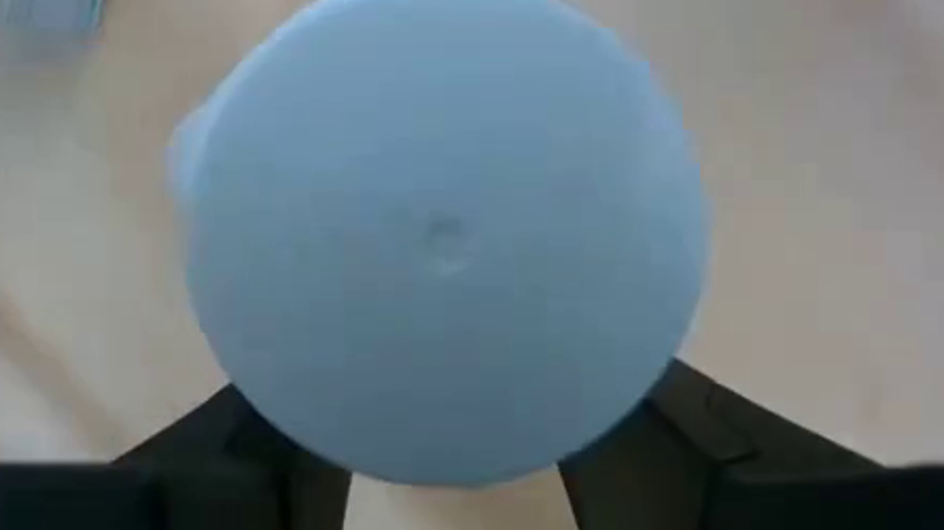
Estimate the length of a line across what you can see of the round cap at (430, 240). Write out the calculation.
Physical size ≈ 4.5 cm
Edges: (259, 412), (622, 49)
Apparent size = sqrt((622 - 259)^2 + (412 - 49)^2) = 513 px
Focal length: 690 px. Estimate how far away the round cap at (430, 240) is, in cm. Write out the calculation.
Distance = focal length * physical size / apparent size = 690 * 4.5 / 513 = 6.1 cm
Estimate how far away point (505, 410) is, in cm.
6.1
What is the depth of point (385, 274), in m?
0.060
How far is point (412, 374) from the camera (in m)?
0.061
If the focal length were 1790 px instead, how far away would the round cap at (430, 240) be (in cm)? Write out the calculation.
Distance = focal length * physical size / apparent size = 1790 * 4.5 / 513 = 15.7 cm
